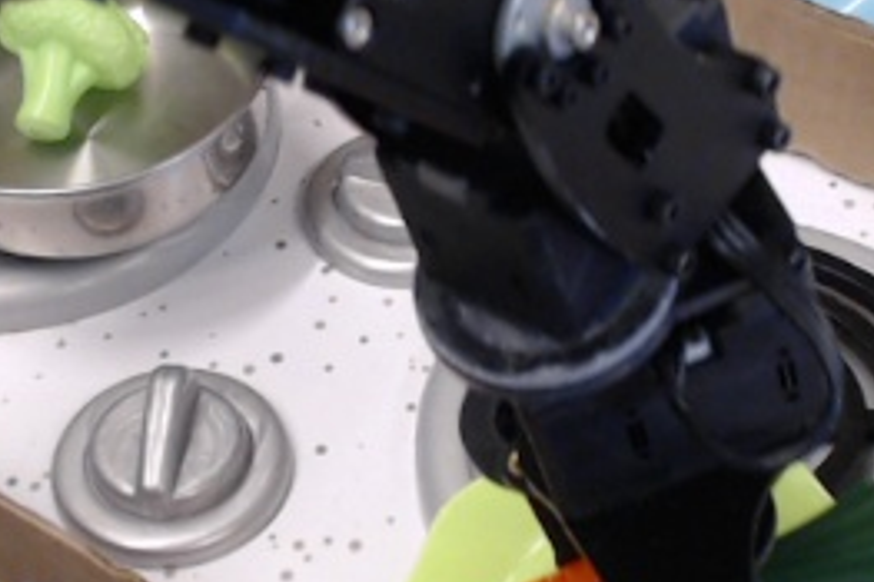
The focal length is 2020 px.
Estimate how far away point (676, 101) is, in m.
0.255
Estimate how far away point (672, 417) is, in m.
0.302
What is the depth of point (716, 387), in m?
0.299
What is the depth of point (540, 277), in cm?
26.6
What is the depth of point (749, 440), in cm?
31.3
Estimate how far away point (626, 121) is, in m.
0.263
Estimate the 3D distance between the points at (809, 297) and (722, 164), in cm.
3.0
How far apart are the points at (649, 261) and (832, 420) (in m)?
0.066
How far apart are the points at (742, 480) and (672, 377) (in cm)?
3.0
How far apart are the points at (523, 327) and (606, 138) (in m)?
0.046
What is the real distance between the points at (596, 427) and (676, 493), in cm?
2.6
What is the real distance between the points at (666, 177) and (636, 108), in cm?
1.0
